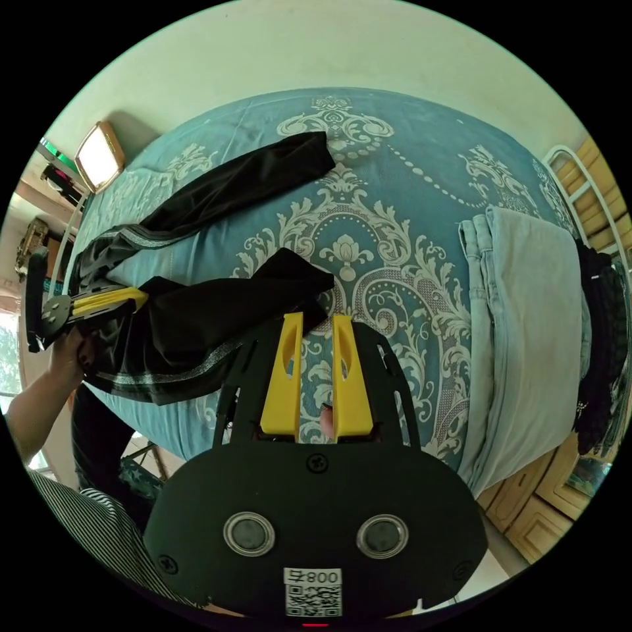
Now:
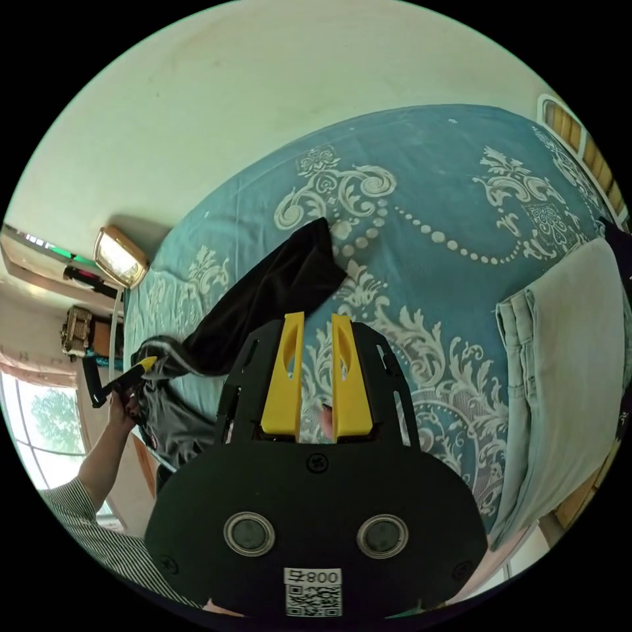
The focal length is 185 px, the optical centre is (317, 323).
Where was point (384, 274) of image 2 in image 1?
[366, 177]
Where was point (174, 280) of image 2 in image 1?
[148, 173]
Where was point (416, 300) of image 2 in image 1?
[390, 200]
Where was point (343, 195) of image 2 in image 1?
[346, 127]
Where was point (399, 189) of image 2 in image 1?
[395, 136]
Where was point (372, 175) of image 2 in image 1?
[376, 123]
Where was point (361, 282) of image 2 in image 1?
[345, 177]
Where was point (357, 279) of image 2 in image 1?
[342, 175]
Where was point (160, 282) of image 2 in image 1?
[132, 179]
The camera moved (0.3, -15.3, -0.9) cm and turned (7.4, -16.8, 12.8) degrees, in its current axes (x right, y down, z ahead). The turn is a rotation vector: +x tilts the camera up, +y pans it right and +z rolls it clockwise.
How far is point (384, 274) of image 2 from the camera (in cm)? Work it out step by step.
In image 1: (366, 177)
Lens distortion: too large to triangulate
Estimated depth ≈ 25.0 cm
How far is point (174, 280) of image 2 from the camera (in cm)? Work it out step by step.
In image 1: (148, 173)
Lens distortion: too large to triangulate
Estimated depth ≈ 53.4 cm
